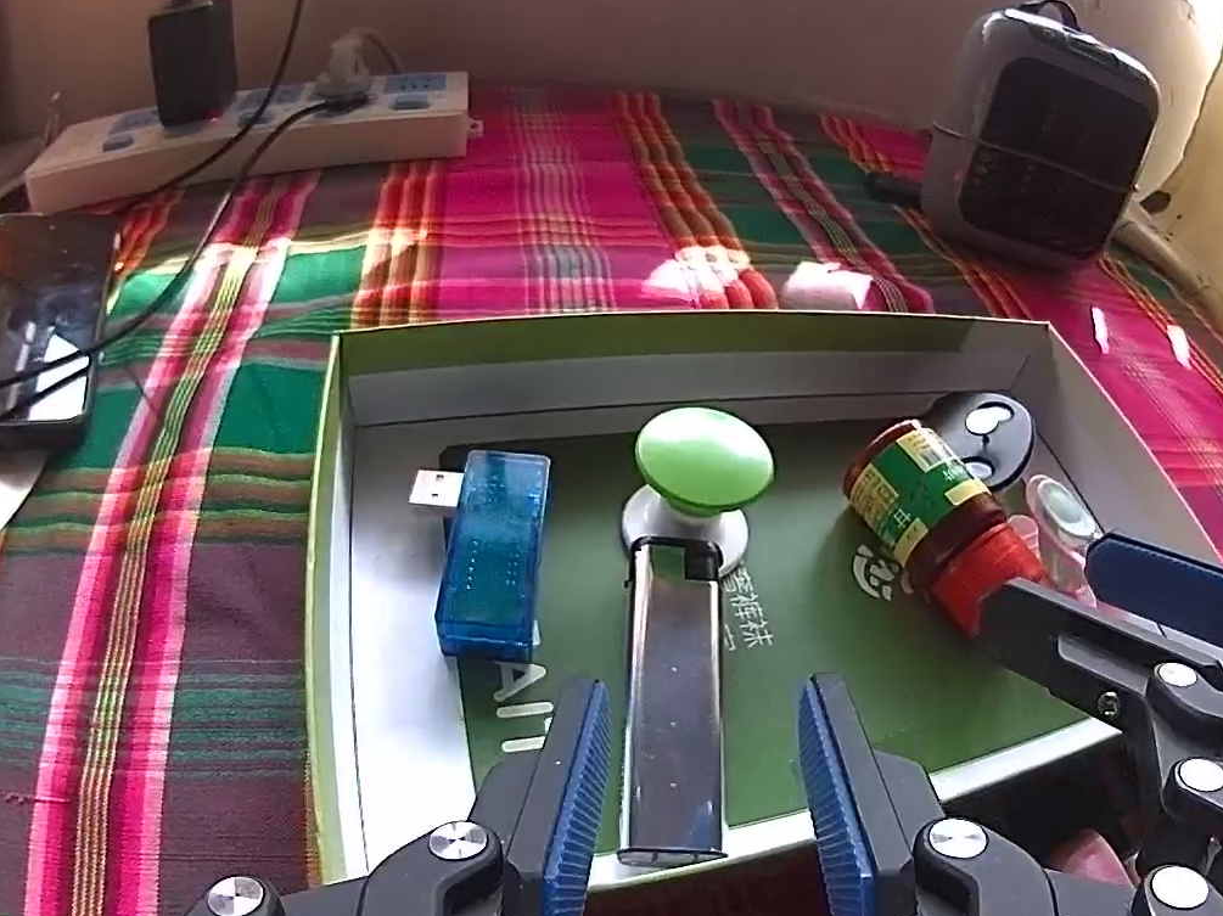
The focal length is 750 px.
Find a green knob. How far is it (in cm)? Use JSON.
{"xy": [703, 462], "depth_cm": 17.7}
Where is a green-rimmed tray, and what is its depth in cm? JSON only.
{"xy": [324, 602], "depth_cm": 13.9}
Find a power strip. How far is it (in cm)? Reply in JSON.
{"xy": [251, 134], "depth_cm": 28.8}
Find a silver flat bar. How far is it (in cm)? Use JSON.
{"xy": [673, 700], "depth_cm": 15.8}
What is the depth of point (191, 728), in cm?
13.9
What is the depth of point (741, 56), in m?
0.441
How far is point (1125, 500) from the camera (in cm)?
22.6
